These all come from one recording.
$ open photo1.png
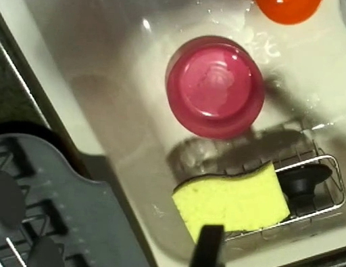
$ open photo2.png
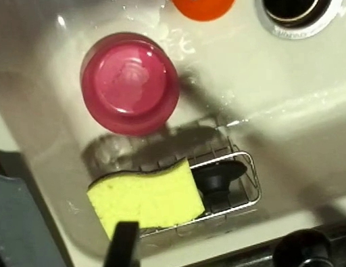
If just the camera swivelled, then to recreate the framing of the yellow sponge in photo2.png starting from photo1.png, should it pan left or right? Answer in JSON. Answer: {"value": "right"}
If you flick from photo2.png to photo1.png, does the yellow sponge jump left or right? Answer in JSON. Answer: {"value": "right"}
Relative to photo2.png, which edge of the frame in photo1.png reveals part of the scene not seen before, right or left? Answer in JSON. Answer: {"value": "left"}
